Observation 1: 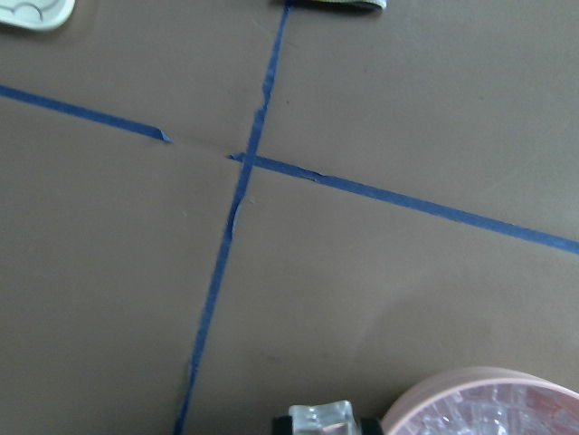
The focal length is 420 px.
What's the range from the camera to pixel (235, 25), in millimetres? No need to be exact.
~380 millimeters
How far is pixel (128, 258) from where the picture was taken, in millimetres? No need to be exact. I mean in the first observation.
~398 millimeters
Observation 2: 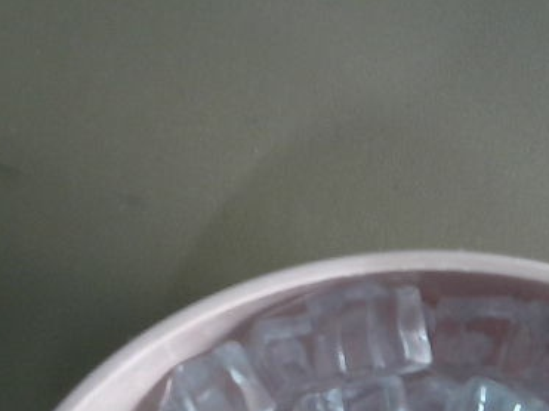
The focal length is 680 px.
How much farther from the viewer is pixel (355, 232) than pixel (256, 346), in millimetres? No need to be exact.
~53 millimeters
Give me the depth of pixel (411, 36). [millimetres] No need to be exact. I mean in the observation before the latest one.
~367 millimeters
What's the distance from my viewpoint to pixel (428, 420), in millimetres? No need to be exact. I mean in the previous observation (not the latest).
~321 millimeters
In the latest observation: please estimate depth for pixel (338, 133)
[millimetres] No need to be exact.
~226 millimeters
